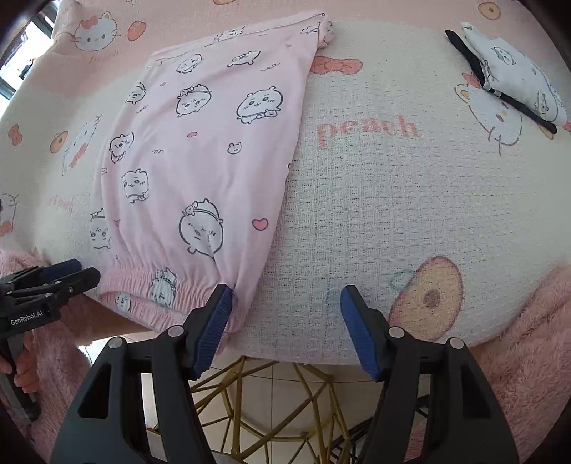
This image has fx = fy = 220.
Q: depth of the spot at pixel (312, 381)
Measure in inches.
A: Around 27.2 inches.
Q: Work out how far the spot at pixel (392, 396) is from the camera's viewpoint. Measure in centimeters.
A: Around 5.8 centimeters.
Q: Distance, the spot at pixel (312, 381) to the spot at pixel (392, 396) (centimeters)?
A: Around 79.6 centimeters.
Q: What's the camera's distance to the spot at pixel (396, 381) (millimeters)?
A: Around 63 millimeters.
